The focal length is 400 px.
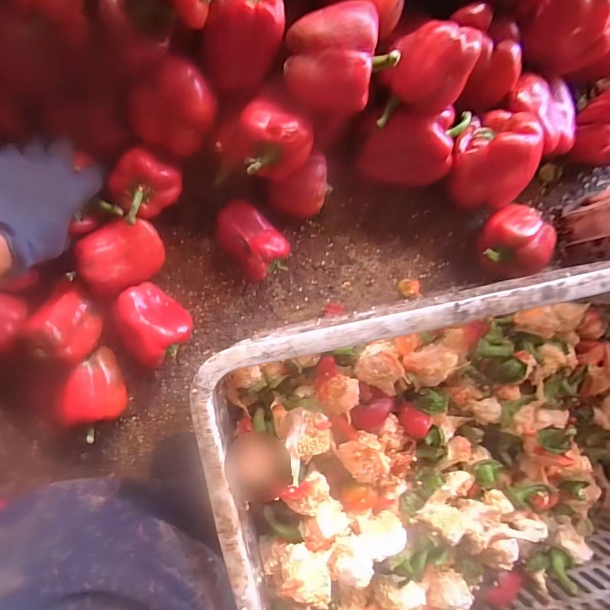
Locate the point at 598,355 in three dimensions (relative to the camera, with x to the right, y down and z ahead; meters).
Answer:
(0.325, 0.062, 0.508)

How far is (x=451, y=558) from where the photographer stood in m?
0.418

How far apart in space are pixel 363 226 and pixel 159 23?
1.086 feet

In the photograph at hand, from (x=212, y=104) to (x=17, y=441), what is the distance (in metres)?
0.517

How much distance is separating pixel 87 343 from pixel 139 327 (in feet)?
0.224

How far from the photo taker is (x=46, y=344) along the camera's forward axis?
43.1cm

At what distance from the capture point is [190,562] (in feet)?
0.917

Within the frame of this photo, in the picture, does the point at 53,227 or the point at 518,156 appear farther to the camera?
the point at 518,156

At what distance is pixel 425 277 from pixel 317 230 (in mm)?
165

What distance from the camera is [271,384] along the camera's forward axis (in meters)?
0.410

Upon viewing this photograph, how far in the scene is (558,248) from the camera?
2.015 ft

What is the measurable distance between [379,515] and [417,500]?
40mm

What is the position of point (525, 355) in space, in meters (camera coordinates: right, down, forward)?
(0.222, 0.056, 0.451)

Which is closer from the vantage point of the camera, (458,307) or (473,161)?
(458,307)

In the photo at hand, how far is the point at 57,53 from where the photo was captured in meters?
0.409

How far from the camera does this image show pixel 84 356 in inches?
18.14

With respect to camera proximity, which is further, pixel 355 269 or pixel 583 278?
pixel 355 269

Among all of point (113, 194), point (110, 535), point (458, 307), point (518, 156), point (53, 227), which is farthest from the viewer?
point (518, 156)

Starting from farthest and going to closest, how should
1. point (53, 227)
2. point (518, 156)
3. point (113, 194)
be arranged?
point (518, 156) > point (113, 194) > point (53, 227)

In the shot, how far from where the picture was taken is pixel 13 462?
1.647 feet

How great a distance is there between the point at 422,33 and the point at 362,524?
499 millimetres

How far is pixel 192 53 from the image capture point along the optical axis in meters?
0.457

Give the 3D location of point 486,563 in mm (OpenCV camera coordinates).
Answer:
(184, 270, 423)
